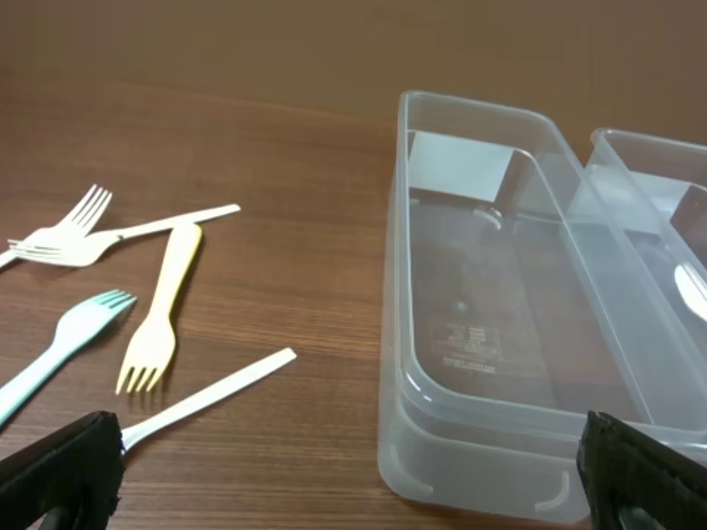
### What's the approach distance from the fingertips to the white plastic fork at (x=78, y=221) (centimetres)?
26.5

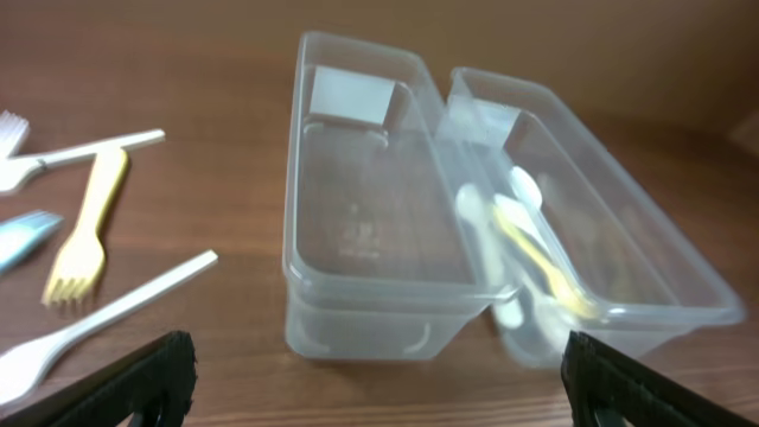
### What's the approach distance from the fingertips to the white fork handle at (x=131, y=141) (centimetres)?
27.4

